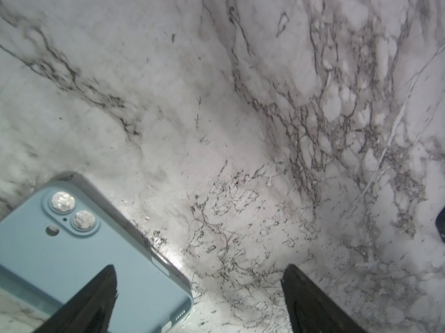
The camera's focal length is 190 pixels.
<question>Side of the case at pixel x=72, y=258 with respect to the end effector: left or right?</question>
<answer>left</answer>
